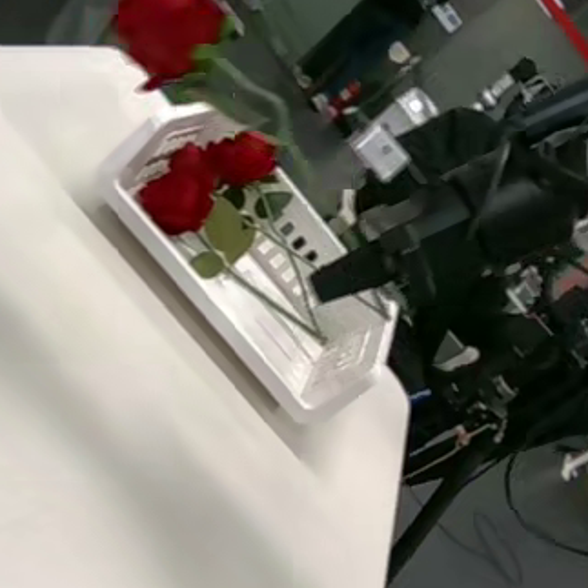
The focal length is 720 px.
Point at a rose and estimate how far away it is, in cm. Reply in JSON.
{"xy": [186, 195], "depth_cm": 78.7}
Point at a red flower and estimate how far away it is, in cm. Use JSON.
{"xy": [164, 19], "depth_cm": 45.9}
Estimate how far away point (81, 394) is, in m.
0.580
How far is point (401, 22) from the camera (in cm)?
496.6
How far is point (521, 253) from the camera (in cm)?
50.4
